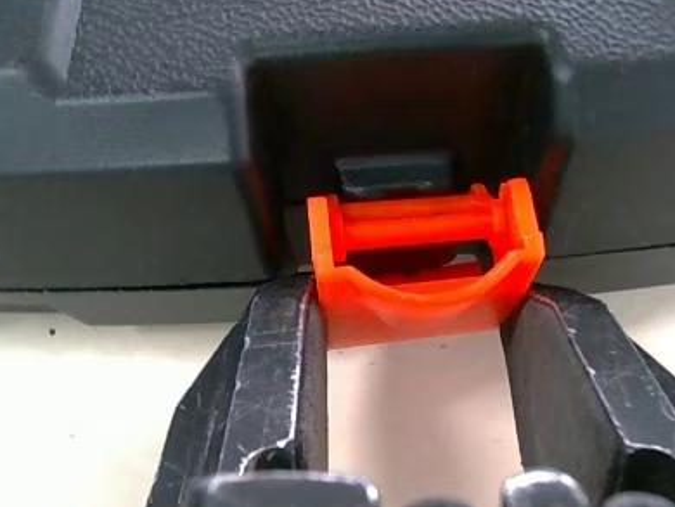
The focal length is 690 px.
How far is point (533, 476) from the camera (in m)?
0.06
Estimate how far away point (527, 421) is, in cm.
9.3
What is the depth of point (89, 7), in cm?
7.9
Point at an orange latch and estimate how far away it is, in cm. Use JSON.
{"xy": [464, 298], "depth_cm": 8.9}
